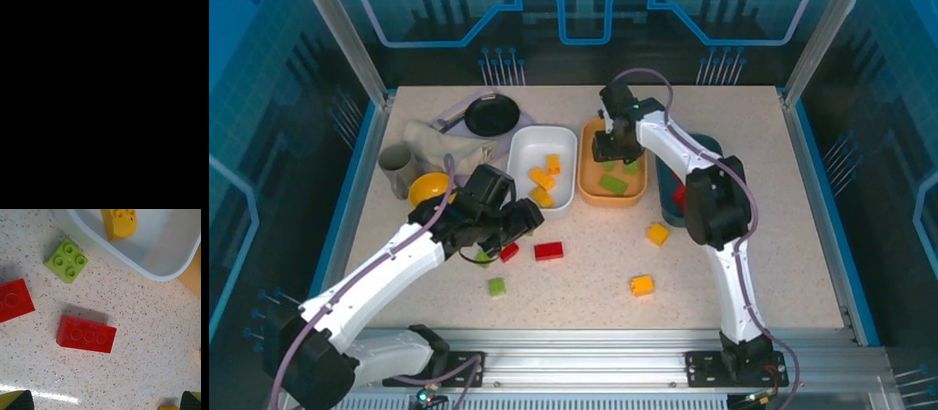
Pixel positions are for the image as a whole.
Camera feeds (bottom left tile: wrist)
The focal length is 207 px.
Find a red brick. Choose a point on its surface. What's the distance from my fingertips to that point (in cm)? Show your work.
Where the fingertips would meet: at (106, 401), depth ~ 9.3 cm
Red brick: at (86, 334), depth ~ 23.0 cm
Ahead = object depth - fingertip depth = 23.0 - 9.3 = 13.7 cm
Right of the fingertips ~ -2.0 cm
Down from the fingertips ~ -2.5 cm
Distance = sqrt(ahead**2 + right**2 + down**2) = sqrt(13.7**2 + (-2.0)**2 + (-2.5)**2) = 14.1 cm
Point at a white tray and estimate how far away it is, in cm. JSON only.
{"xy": [167, 236], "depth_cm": 26.1}
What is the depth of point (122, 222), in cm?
22.4
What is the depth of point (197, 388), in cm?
38.7
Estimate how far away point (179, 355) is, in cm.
34.4
